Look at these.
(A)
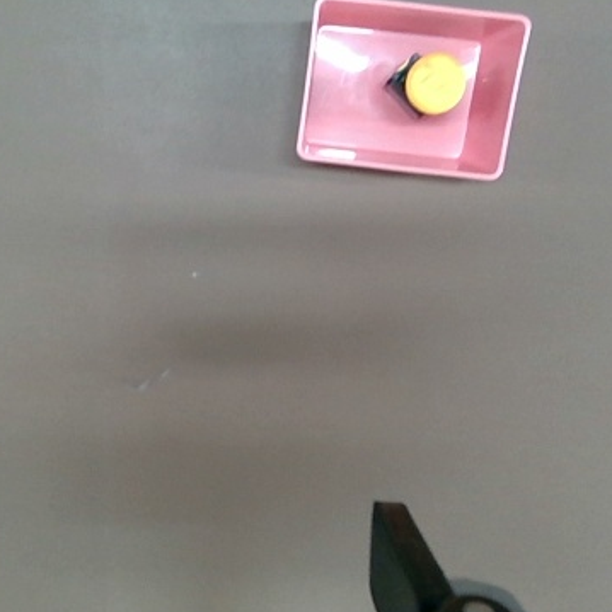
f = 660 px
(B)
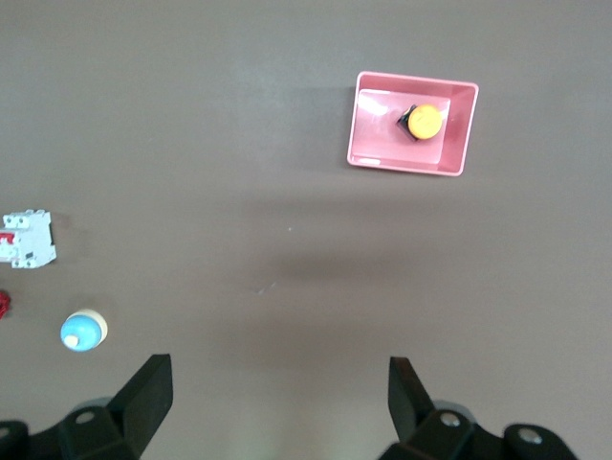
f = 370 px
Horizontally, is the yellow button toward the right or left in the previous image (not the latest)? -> right
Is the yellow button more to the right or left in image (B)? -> right
